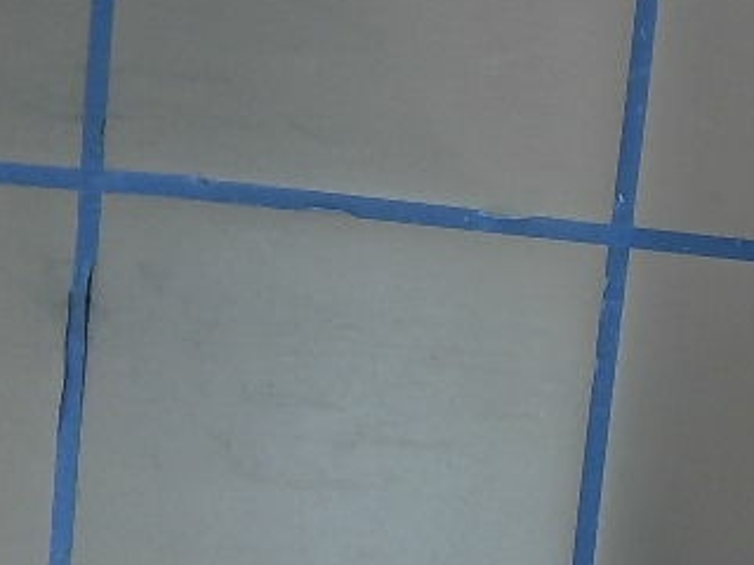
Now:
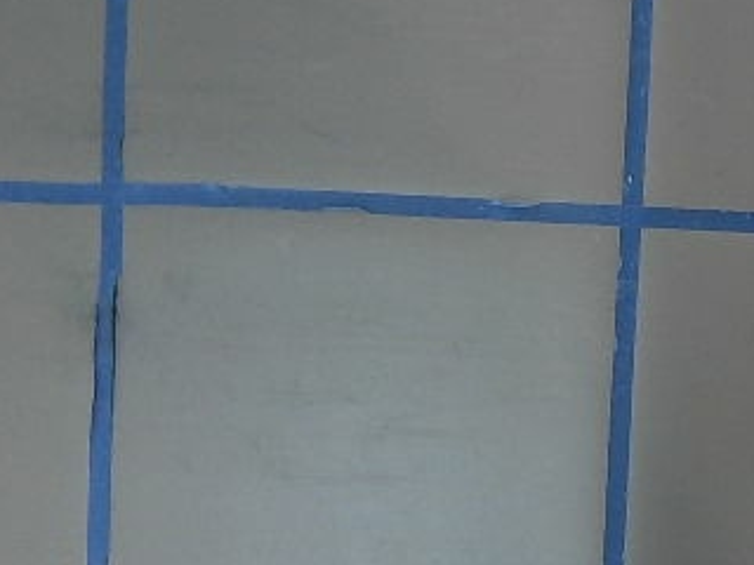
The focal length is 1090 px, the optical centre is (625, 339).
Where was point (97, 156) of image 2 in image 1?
[78, 140]
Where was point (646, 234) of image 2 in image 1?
[634, 255]
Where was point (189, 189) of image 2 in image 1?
[170, 180]
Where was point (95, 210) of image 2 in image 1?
[73, 196]
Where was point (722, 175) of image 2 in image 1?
[715, 200]
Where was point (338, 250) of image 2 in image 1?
[319, 252]
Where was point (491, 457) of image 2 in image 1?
[464, 471]
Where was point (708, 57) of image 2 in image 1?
[709, 78]
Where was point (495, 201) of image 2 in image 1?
[483, 212]
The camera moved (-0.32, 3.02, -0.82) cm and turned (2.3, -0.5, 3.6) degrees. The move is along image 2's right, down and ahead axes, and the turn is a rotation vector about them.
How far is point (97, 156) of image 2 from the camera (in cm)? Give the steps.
Match in image 1: (78, 140)
Lens distortion: small
With the camera's turn undone = (78, 140) rotated by (-2.3, 0.5, -3.6) degrees = (83, 220)
Parallax in y = 220 − 156 = 64 px
Pixels from centre = 220 − 339 = -119 px
Depth = (focal length × move down − pixels from centre × move ahead) ÷ parallax = (1090 × 3.02 − (-119) × (-0.82)) ÷ 64 = (3291.8 − 97.58) ÷ 64 = 3194.22 ÷ 64 = 49.9 cm
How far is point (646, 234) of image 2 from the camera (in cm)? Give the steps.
Match in image 1: (634, 255)
Lens distortion: small
With the camera's turn undone = (634, 255) rotated by (-2.3, 0.5, -3.6) degrees = (640, 298)
Parallax in y = 298 − 234 = 64 px
Pixels from centre = 298 − 339 = -41 px
Depth = (focal length × move down − pixels from centre × move ahead) ÷ parallax = (1090 × 3.02 − (-41) × (-0.82)) ÷ 64 = (3291.8 − 33.62) ÷ 64 = 3258.18 ÷ 64 = 50.9 cm
